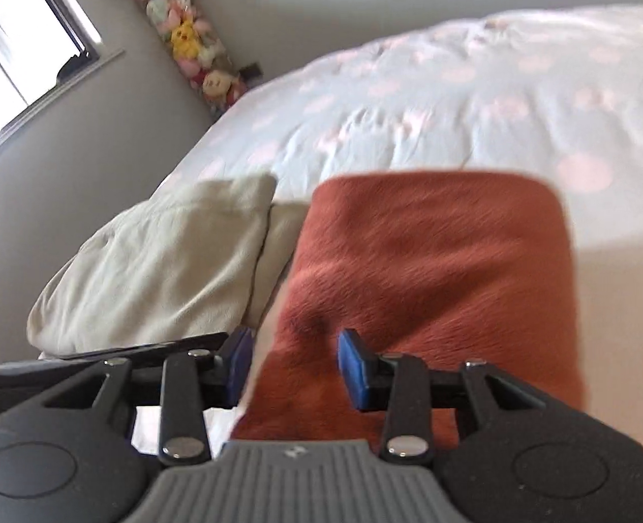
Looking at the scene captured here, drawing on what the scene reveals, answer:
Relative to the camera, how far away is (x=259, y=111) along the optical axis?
937 millimetres

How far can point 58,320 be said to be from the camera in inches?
21.13

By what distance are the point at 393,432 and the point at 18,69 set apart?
3140 mm

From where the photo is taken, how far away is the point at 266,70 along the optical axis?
6.273 feet

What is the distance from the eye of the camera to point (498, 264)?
0.205m

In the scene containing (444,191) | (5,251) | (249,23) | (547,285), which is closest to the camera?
(547,285)

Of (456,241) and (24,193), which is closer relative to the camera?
(456,241)

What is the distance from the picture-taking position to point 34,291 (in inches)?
46.22

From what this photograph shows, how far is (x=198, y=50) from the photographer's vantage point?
66.40 inches

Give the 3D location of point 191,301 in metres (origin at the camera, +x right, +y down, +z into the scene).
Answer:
(-0.145, 0.046, 0.408)

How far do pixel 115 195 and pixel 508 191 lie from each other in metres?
1.676

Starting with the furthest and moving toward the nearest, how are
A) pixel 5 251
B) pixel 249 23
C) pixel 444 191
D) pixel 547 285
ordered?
1. pixel 249 23
2. pixel 5 251
3. pixel 444 191
4. pixel 547 285

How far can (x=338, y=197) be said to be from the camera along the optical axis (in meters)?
0.264

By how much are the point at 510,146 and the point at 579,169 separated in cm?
10.3

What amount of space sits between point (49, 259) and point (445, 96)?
1474mm

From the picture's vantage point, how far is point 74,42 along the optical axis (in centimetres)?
137.8

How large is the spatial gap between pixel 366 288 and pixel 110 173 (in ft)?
5.438

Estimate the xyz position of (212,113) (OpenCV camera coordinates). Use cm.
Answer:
(-61.0, -83.4, 197.0)

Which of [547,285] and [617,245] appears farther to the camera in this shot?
[617,245]

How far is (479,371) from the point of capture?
8.8 centimetres

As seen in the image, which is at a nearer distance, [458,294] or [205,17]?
[458,294]

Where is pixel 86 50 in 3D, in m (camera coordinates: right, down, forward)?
(-1.147, -1.035, 1.397)

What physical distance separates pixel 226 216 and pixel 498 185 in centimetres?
34.7
